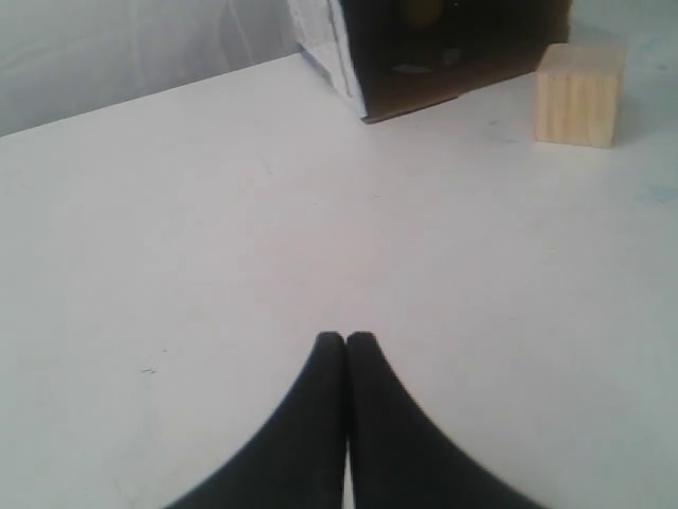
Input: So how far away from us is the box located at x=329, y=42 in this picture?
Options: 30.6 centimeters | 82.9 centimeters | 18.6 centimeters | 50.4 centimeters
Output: 50.4 centimeters
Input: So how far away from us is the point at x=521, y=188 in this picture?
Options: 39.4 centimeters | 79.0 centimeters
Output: 39.4 centimeters
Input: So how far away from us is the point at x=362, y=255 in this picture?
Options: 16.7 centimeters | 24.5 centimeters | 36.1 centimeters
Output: 36.1 centimeters
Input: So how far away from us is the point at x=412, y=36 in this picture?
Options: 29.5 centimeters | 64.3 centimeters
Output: 64.3 centimeters
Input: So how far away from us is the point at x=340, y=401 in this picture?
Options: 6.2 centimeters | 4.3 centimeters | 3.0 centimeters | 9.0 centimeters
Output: 9.0 centimeters
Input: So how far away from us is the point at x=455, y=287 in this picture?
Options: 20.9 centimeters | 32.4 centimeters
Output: 32.4 centimeters
